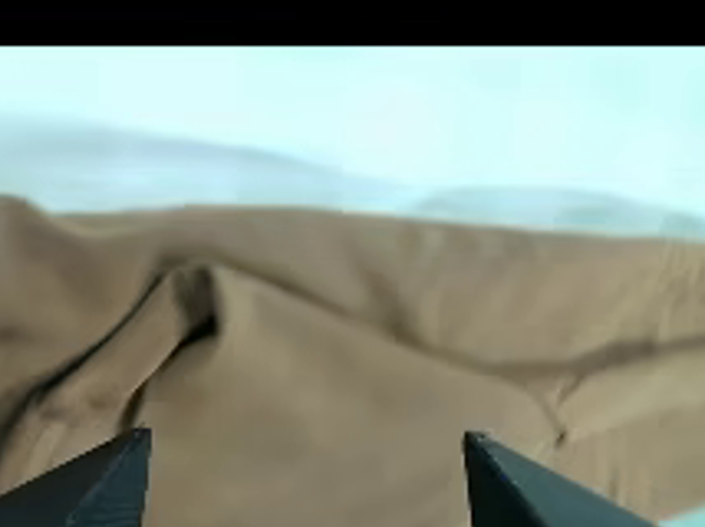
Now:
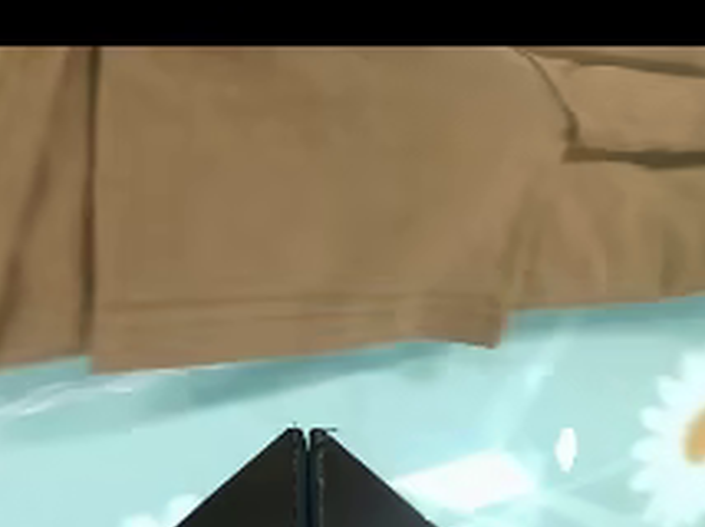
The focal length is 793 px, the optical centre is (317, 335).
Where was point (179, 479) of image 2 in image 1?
out of view
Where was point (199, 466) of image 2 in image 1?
out of view
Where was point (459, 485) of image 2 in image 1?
out of view
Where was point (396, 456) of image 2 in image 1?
out of view
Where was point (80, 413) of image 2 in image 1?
out of view
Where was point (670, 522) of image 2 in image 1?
out of view
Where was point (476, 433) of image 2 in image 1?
out of view
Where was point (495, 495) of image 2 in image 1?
out of view
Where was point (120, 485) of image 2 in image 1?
out of view
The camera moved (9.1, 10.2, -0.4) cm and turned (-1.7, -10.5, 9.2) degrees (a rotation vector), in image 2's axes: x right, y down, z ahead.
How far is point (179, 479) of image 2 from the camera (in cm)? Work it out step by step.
Match in image 1: out of view, so can't triangulate
Depth: about 31.0 cm
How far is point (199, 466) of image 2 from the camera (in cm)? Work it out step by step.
Match in image 1: out of view, so can't triangulate
Depth: about 31.3 cm
